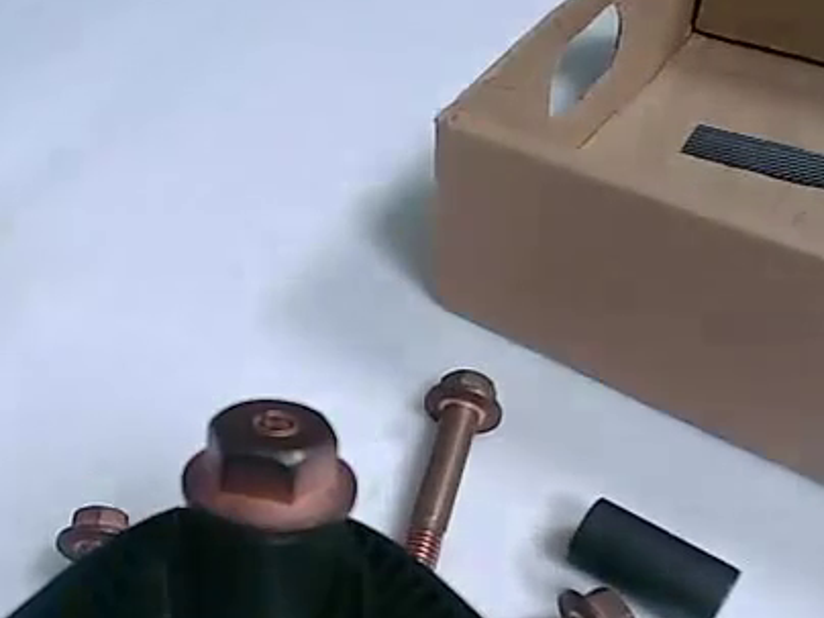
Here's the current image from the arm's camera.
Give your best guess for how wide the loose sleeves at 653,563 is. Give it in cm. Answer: 1.6cm
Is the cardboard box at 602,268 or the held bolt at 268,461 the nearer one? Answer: the held bolt
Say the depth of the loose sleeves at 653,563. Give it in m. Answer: 0.205m
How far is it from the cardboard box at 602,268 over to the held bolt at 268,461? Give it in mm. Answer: 147mm
